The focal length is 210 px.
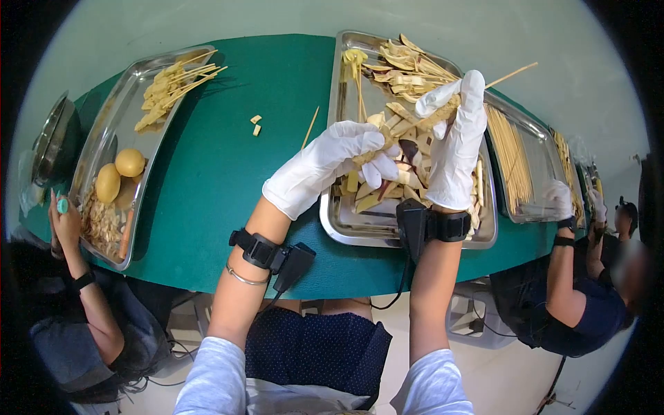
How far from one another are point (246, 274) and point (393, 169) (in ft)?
0.697

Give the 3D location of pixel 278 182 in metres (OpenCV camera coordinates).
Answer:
(-0.060, -0.029, 0.239)

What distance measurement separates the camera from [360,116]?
0.368 m

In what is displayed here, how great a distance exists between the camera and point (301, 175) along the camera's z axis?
238 millimetres

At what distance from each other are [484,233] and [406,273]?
196mm

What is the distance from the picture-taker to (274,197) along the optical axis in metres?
0.243

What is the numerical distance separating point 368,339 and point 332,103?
19.52 inches

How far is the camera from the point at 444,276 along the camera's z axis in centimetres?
24.9

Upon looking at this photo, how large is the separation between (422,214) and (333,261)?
0.487 ft

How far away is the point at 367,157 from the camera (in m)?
0.240

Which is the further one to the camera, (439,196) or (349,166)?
(349,166)

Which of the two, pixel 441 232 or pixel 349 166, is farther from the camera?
pixel 349 166

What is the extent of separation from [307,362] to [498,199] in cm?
56.6

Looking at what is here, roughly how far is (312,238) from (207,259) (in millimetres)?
172

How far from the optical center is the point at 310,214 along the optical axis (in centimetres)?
32.7

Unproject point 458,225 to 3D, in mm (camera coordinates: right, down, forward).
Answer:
(148, 21, 215)

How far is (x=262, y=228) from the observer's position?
0.800ft

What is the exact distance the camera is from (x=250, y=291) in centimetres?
24.2

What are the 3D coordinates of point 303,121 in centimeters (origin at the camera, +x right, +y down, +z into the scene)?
(-4.9, -15.2, 35.2)

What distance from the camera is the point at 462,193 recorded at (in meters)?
0.203
